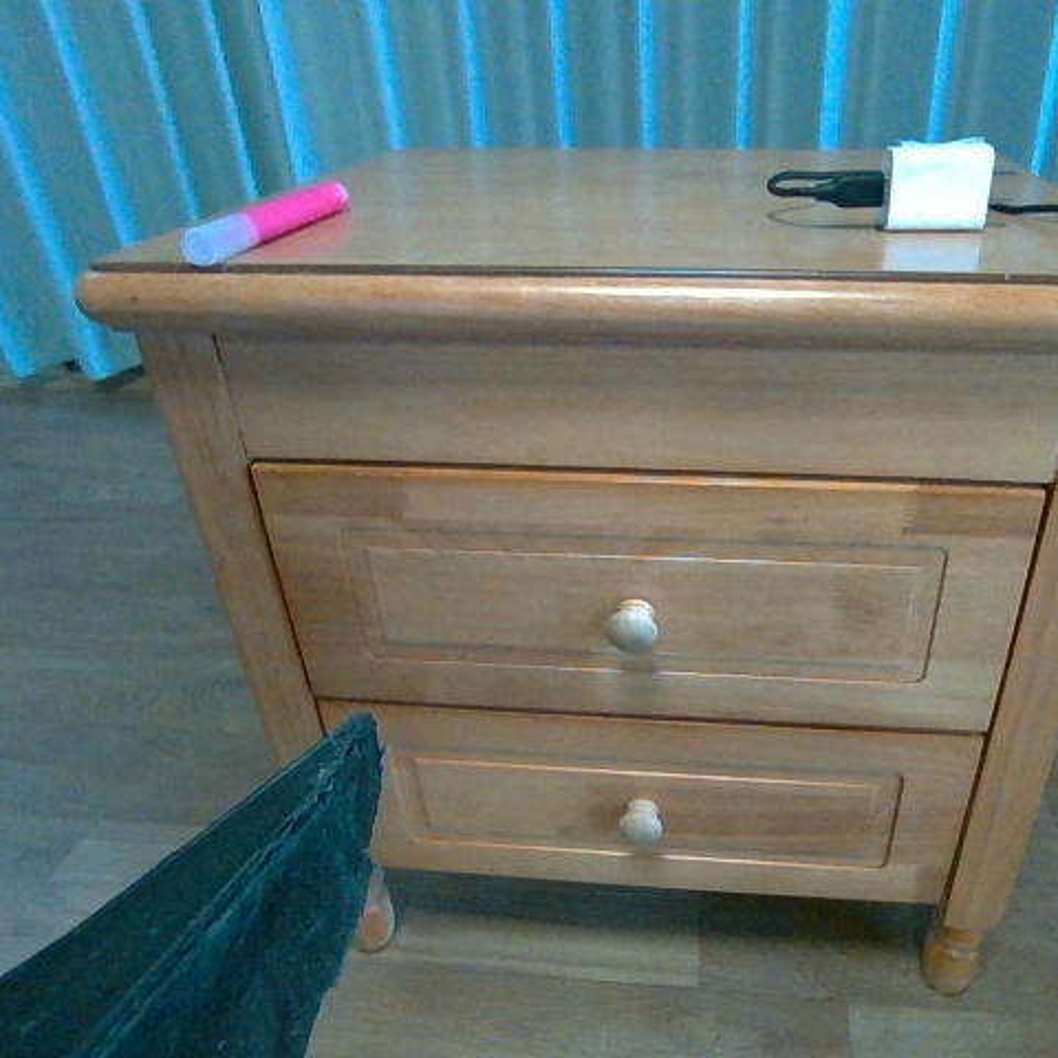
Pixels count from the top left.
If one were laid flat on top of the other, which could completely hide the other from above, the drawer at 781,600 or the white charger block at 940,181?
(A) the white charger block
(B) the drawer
B
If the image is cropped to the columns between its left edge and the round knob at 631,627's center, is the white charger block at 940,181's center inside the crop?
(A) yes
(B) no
B
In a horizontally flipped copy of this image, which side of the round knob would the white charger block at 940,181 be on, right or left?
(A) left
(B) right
A
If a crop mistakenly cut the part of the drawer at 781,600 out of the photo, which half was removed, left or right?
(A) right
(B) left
A
